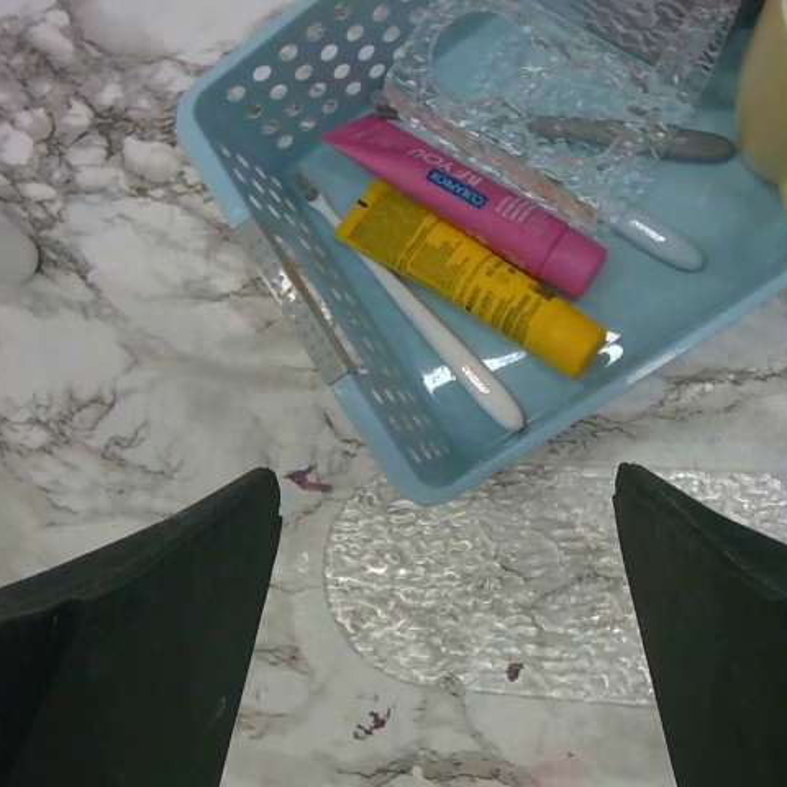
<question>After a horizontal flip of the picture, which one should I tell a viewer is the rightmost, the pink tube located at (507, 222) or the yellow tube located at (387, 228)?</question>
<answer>the yellow tube</answer>
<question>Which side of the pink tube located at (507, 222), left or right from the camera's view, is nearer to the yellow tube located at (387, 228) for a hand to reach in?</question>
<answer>left</answer>
